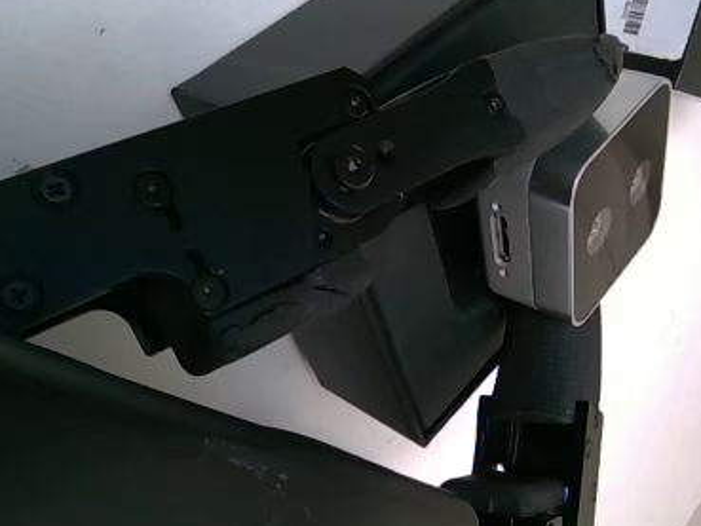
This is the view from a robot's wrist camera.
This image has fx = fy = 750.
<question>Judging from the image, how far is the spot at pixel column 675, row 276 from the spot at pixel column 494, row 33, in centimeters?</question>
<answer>32.0cm</answer>
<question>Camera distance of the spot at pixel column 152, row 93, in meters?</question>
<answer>0.156m</answer>
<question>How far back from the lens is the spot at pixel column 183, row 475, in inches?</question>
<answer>2.6in</answer>
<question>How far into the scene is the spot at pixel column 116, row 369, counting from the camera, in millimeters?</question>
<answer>157mm</answer>
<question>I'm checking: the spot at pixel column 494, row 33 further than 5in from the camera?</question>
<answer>yep</answer>
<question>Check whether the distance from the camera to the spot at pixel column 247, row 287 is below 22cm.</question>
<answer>yep</answer>
